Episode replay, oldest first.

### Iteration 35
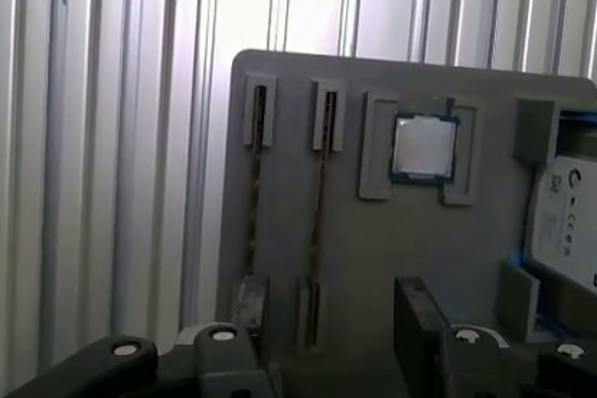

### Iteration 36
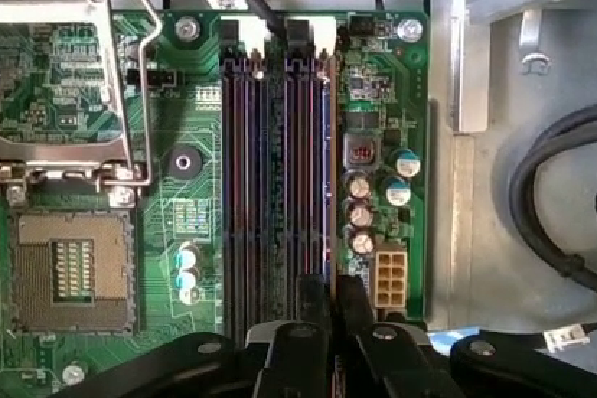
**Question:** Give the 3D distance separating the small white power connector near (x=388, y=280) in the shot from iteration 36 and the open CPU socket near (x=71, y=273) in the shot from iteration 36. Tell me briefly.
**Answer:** About 4.1 in.

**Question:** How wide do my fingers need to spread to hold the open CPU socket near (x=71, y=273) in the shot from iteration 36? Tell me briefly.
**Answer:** 1.5 in or so.

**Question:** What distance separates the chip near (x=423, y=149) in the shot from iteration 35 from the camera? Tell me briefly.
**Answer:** Looks like 11.9 in.

